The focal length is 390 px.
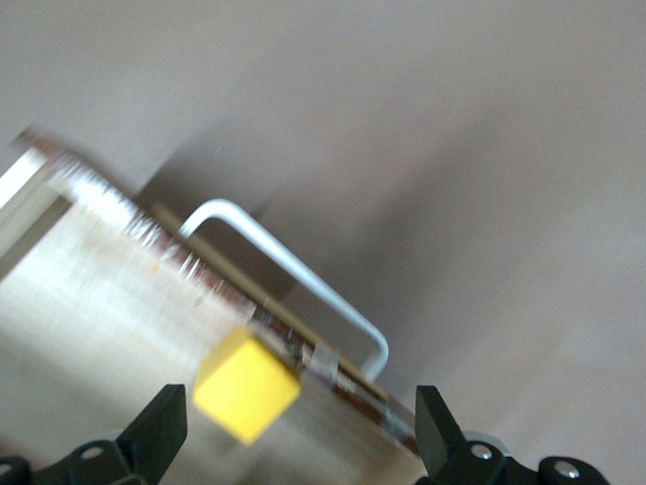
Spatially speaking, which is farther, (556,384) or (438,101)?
(556,384)

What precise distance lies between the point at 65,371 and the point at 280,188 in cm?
23.3

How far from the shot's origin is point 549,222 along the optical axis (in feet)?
1.507

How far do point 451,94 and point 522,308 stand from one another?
10.41 inches

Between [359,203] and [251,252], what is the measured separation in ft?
0.402

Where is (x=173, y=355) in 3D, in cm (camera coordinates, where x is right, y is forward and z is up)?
(-10.8, 27.4, -7.6)

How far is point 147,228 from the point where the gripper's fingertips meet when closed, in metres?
0.119

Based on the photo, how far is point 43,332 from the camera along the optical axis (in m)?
0.251

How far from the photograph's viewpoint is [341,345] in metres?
0.432

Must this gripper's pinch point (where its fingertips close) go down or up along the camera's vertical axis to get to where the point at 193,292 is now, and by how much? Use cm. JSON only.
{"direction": "up", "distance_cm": 3.1}

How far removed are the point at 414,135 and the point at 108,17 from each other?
0.305 m

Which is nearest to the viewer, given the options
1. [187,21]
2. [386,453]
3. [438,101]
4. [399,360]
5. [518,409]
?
[386,453]

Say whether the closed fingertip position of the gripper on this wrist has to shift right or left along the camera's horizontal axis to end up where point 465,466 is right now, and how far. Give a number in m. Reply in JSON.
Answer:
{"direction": "right", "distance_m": 0.046}

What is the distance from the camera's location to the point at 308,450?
0.307m

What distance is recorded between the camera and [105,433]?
26.8 centimetres

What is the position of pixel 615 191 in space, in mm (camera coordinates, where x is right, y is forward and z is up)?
(351, 470, 67)

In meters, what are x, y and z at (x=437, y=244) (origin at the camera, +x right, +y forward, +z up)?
(0.124, 0.436, 0.003)

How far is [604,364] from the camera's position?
508 millimetres

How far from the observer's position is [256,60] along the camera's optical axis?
0.370 m

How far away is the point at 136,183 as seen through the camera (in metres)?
0.366

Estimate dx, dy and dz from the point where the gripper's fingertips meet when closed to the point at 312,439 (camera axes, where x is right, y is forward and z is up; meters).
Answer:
(0.000, 0.141, -0.088)

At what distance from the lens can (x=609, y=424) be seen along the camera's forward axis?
0.524 m

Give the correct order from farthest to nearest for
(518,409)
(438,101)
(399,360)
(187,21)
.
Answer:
(518,409), (399,360), (438,101), (187,21)

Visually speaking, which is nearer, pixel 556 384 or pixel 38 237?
pixel 38 237

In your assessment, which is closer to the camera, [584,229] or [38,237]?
[38,237]

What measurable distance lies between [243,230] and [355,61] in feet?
0.664

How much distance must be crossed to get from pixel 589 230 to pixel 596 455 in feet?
1.018
